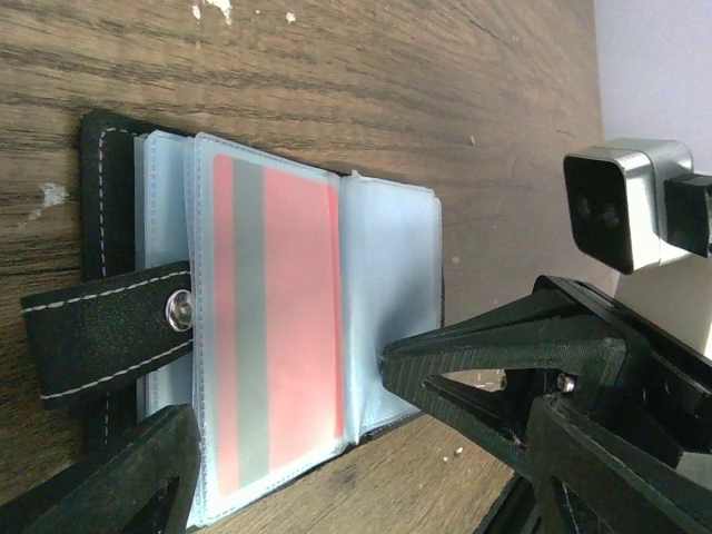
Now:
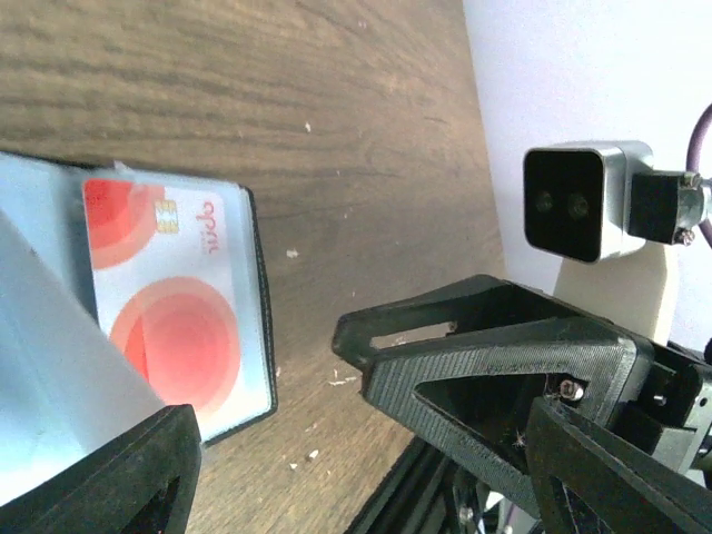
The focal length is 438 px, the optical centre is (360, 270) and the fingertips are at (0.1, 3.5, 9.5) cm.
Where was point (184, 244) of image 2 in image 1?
[396, 243]
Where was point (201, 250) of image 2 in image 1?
[406, 250]
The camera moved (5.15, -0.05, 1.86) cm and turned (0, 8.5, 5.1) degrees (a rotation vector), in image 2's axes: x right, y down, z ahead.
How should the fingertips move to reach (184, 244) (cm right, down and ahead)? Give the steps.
Same point in image 1: (396, 243)
Lens distortion: small
With the camera's turn undone = (396, 243) rotated by (0, -8.5, -5.1) degrees = (328, 243)
Parallax in x = 328 - 184 = 144 px
Pixels from centre = 328 - 360 = -32 px
Depth = (focal length × move right - pixels from centre × move ahead) / parallax = (438 × 5.15 - (-32) × 1.86) / 144 = (2255.7 - (-59.52)) / 144 = 2315.22 / 144 = 16.1 cm
Right of the camera = (x - centre x) × depth / focal length = (184 - 360) × 16.1 / 438 = -6.5 cm
Down from the camera = (y - centre y) × depth / focal length = (244 - 270) × 16.1 / 438 = -1.0 cm
From the fingertips = (right, down, depth) - fingertips = (-6.5, -1.0, 16.1) - (0.1, 3.5, 9.5) = (-6.6, -4.5, 6.6) cm
If I closed now, would that point be between the fingertips? no
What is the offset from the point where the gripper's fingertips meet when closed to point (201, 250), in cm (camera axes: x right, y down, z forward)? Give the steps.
Same point in image 1: (406, 250)
Lens distortion: small
With the camera's turn undone = (406, 250) rotated by (0, -8.5, -5.1) degrees = (339, 249)
Parallax in x = 339 - 201 = 138 px
Pixels from centre = 339 - 360 = -21 px
Depth = (focal length × move right - pixels from centre × move ahead) / parallax = (438 × 5.15 - (-21) × 1.86) / 138 = (2255.7 - (-39.06)) / 138 = 2294.76 / 138 = 16.6 cm
Right of the camera = (x - centre x) × depth / focal length = (201 - 360) × 16.6 / 438 = -6.0 cm
Down from the camera = (y - centre y) × depth / focal length = (250 - 270) × 16.6 / 438 = -0.8 cm
From the fingertips = (right, down, depth) - fingertips = (-6.0, -0.8, 16.6) - (0.1, 3.5, 9.5) = (-6.1, -4.3, 7.1) cm
If I closed now, would that point be between the fingertips? no
